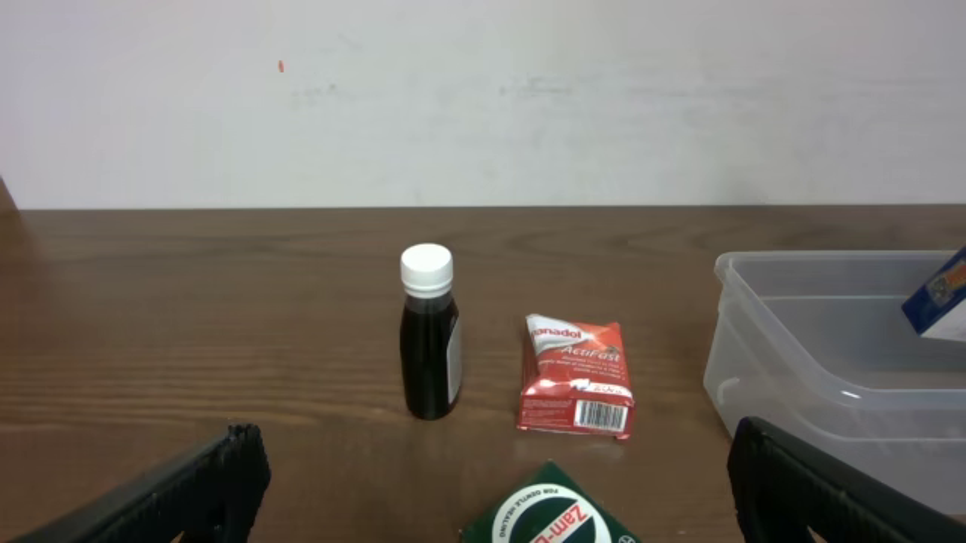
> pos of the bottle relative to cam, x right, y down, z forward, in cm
(-3.2, 2.5, 28.3)
